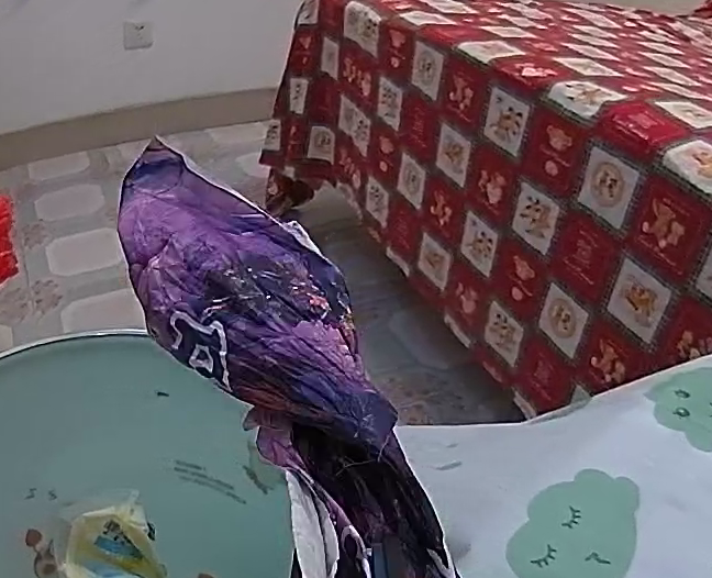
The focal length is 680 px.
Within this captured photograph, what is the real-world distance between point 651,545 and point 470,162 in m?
0.81

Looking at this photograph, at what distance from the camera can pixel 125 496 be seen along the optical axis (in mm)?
347

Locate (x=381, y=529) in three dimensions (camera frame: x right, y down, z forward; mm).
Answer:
(5, 45, 122)

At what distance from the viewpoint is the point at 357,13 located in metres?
1.18

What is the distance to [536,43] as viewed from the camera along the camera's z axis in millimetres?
985

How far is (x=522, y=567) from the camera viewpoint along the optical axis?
208 mm

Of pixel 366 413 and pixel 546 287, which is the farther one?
pixel 546 287

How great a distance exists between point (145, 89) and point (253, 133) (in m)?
0.39

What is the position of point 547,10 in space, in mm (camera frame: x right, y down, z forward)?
(412, -616, 1353)

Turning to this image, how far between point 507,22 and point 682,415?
100.5 centimetres

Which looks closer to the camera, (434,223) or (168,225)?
(168,225)

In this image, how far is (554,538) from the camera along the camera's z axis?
21.9cm

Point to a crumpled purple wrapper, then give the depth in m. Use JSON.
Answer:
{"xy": [257, 320], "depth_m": 0.145}

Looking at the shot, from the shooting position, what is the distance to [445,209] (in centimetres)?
105.8

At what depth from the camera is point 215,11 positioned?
2.04 meters

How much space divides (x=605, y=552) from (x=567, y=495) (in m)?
0.03

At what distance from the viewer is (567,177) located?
0.80 meters

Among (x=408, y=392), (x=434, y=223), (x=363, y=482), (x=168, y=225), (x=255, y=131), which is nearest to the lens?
(x=363, y=482)
